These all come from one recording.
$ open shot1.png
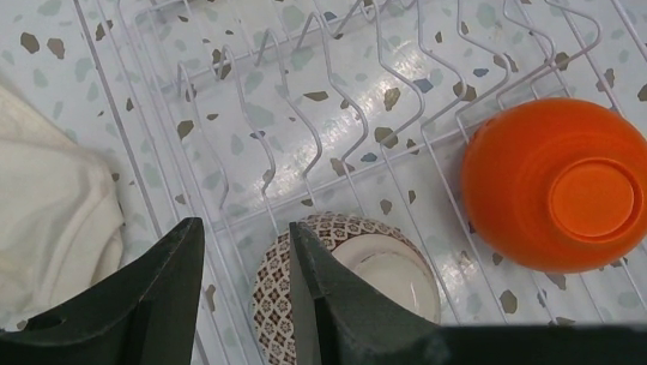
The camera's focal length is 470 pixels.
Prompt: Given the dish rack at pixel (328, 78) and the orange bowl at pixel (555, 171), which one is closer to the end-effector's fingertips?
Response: The orange bowl

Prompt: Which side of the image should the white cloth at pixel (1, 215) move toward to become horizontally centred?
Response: Right

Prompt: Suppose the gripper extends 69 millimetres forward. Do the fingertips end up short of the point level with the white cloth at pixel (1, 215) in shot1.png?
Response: Yes

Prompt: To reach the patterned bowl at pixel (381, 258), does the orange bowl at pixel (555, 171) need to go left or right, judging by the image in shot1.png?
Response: Left

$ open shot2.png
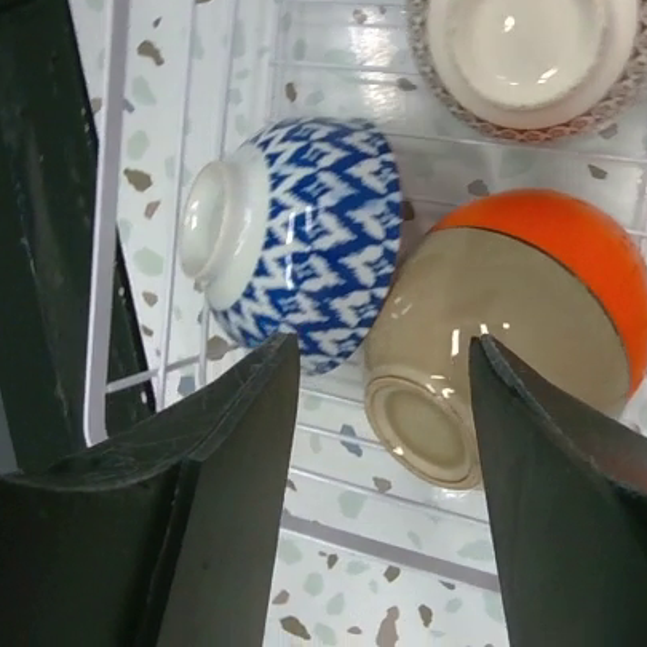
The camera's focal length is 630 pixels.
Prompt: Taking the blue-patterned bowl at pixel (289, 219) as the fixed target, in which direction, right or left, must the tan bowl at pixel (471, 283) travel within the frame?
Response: Left

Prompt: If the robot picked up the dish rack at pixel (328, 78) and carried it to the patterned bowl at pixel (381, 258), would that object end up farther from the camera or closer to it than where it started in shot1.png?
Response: Closer

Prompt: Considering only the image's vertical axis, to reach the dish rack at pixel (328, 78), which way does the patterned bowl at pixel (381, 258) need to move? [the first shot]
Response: Up

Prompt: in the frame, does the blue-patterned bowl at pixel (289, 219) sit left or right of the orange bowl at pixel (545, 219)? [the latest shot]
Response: Left

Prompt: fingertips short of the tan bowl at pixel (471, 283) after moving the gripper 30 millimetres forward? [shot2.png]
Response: Yes

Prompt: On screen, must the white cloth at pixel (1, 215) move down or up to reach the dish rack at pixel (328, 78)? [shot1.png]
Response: Up

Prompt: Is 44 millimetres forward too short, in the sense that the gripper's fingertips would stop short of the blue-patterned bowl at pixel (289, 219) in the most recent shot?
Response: Yes

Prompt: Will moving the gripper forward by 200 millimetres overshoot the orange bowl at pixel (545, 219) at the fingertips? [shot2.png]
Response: Yes

